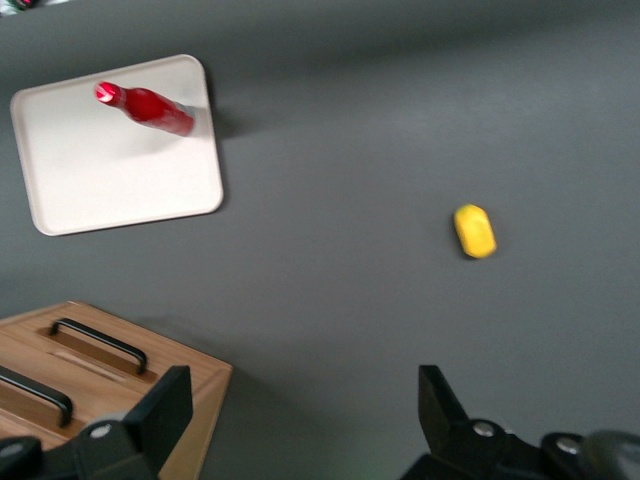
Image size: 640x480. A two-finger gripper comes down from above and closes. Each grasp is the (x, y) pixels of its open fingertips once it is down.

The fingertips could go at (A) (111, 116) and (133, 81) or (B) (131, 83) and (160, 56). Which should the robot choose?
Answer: A

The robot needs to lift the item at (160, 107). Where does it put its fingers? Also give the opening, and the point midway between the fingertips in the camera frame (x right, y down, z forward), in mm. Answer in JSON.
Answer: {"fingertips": [[121, 119], [124, 79]], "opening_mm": 52, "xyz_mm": [-268, -187, 508]}

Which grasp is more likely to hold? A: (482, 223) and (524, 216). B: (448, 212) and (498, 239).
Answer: B

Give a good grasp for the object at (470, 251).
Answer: [[451, 237], [492, 224]]

